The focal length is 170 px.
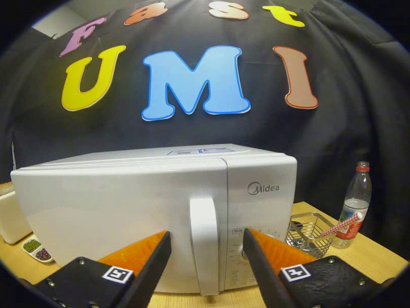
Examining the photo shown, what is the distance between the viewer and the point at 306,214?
265mm

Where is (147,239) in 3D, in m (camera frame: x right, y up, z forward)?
(-0.047, -0.079, 0.113)

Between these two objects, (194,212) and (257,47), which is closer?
(194,212)

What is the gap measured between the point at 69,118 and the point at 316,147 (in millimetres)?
896

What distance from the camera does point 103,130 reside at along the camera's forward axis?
484 mm

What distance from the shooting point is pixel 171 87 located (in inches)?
18.95

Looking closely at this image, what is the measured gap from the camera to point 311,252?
0.663 ft

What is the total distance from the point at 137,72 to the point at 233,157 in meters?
0.535

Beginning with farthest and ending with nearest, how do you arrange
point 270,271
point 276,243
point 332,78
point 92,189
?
point 332,78, point 92,189, point 276,243, point 270,271

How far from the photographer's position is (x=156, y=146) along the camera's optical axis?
48.7cm

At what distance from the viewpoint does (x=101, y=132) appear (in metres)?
0.483

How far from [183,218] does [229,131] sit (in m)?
0.390

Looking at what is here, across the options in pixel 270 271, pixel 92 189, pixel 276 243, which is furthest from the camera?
pixel 92 189

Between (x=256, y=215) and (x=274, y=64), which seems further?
(x=274, y=64)

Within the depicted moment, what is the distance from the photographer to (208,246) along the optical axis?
0.108 meters

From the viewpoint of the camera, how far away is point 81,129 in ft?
1.574

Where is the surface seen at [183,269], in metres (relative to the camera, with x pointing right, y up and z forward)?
(-0.024, -0.144, 0.140)

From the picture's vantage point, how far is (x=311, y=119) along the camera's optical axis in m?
0.470

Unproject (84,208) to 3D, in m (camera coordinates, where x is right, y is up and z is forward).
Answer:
(-0.120, -0.058, 0.125)

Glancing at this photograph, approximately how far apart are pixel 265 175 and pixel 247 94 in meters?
0.423

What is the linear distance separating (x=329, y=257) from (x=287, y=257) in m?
0.030

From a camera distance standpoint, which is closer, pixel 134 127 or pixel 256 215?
pixel 256 215

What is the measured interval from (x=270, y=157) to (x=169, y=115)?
0.403 meters
